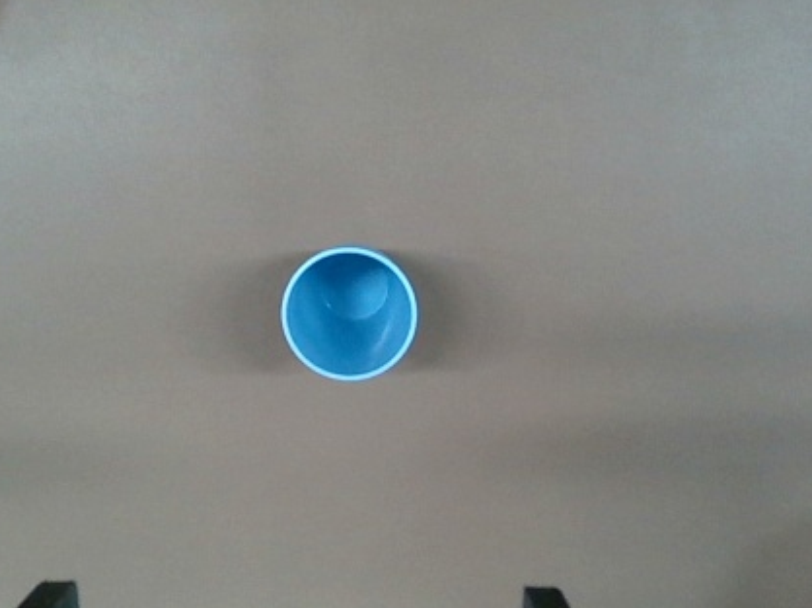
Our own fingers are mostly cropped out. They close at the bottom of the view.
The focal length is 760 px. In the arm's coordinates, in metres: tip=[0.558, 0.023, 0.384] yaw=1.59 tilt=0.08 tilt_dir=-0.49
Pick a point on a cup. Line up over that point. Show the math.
Cup: pixel (349, 303)
Spot straight below the gripper: (357, 315)
Offset right in the image ≈ -0.006 m
Offset up in the image ≈ 0.008 m
Image right, in the arm's axes = (cos(yaw), sin(yaw)) = (cos(1.59), sin(1.59)) = (-0.019, 1.000)
Image up, in the arm's axes = (-sin(yaw), cos(yaw)) = (-1.000, -0.019)
Move = offset right × image right + offset up × image up = -0.006 × (-0.019, 1.000) + 0.008 × (-1.000, -0.019) = (-0.008, -0.006) m
New position = tip + move = (0.558, 0.023) + (-0.008, -0.006) = (0.550, 0.017) m
Length of the move = √((-0.008)² + (-0.006)²) = 0.010 m
Lined up before the move (within 0.02 m)? 0.010 < 0.02, so yes
